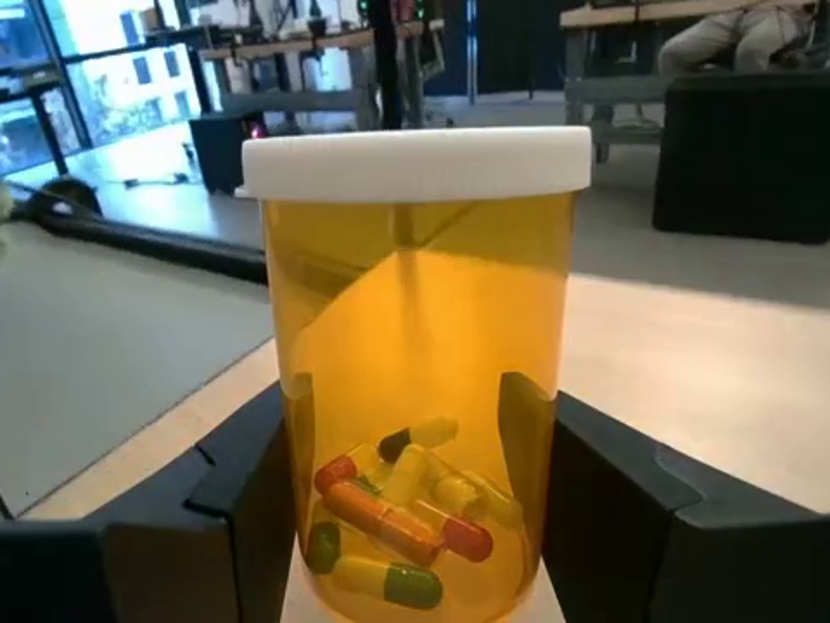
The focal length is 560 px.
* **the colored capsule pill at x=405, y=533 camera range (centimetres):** 6.9
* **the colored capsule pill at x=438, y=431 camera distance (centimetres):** 6.7
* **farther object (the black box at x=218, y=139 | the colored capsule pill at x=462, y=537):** black box
